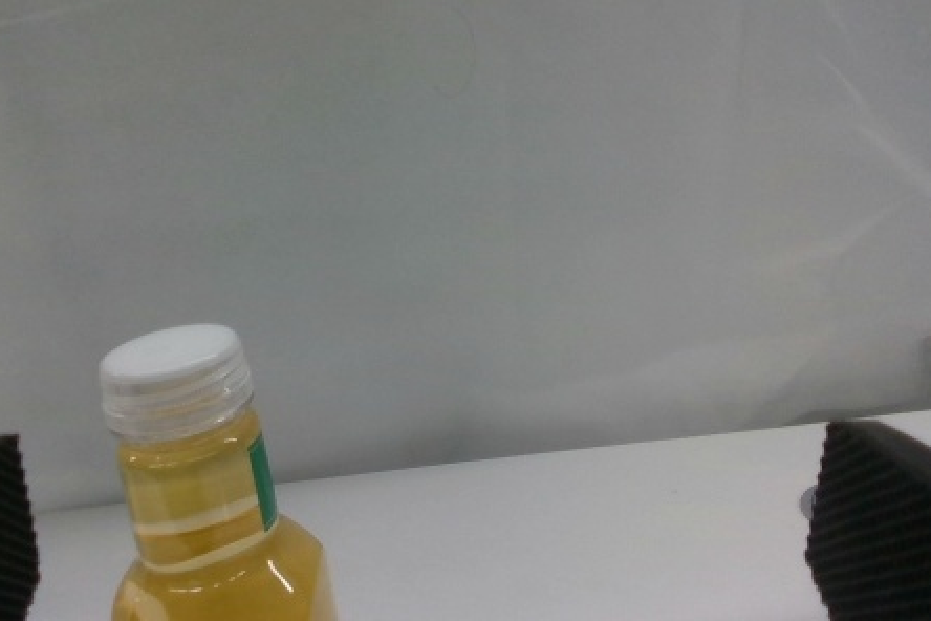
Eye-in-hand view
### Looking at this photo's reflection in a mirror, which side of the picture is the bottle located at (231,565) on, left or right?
right

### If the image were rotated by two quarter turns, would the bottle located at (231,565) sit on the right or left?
right

